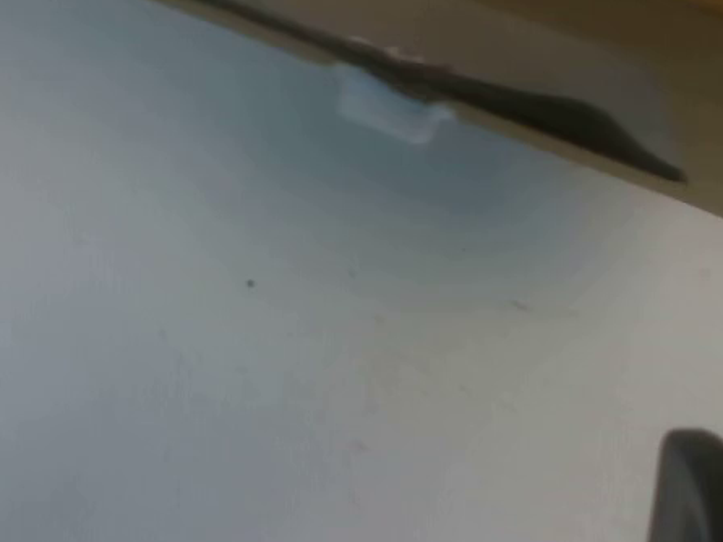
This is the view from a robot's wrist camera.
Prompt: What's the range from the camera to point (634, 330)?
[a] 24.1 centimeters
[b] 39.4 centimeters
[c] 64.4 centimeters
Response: b

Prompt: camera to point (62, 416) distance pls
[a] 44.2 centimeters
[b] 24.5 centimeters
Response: a

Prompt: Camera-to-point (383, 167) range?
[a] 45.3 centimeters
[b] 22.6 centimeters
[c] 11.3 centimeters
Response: a

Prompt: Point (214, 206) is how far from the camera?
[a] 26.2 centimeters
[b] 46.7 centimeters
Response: b

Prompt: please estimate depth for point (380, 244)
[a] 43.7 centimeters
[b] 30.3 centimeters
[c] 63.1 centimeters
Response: a

